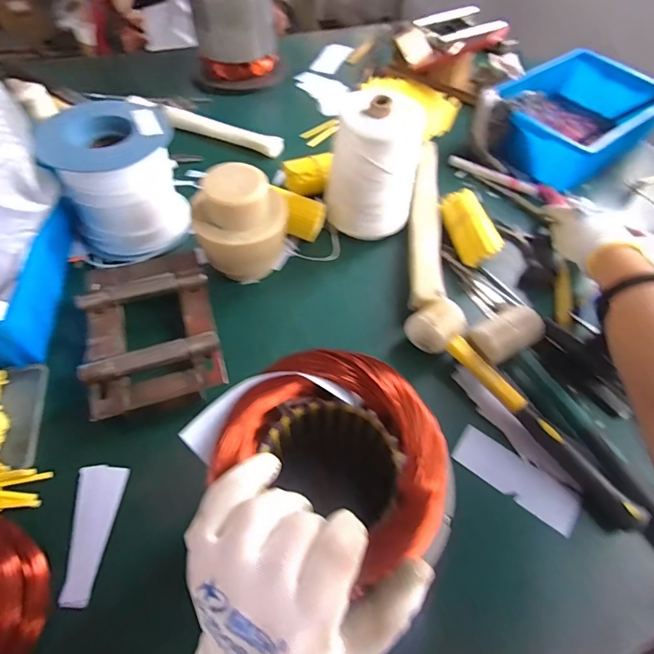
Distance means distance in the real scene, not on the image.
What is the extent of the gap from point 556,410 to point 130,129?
58.9 cm

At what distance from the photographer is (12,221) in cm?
42.2

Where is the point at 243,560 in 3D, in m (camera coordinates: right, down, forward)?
(-0.040, 0.111, 0.197)

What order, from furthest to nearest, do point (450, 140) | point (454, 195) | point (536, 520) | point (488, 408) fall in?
point (450, 140), point (454, 195), point (488, 408), point (536, 520)

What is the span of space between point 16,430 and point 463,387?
474mm

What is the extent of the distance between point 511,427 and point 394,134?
0.356 meters

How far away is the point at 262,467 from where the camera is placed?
22.4 centimetres

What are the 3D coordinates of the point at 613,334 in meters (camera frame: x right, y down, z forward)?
(0.268, 0.007, 0.394)

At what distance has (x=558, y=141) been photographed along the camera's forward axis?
637 mm

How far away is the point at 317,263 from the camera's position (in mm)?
582

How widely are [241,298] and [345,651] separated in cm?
39.7

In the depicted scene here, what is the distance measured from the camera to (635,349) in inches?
14.04

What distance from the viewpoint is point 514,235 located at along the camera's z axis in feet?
2.004

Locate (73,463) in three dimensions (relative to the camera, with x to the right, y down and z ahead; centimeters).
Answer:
(-24.7, 13.3, 40.3)

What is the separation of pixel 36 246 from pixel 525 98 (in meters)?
0.804

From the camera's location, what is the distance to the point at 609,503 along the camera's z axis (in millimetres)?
401

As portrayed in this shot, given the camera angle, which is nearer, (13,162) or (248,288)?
(13,162)

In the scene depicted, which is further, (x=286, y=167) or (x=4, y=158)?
(x=286, y=167)

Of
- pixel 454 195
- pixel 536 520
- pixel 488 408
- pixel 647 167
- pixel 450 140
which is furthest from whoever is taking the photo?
pixel 647 167

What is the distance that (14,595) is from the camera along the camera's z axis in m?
0.338

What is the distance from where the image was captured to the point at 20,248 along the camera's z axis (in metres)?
0.434

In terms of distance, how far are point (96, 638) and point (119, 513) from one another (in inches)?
3.68

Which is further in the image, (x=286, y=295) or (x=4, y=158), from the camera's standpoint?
(x=286, y=295)
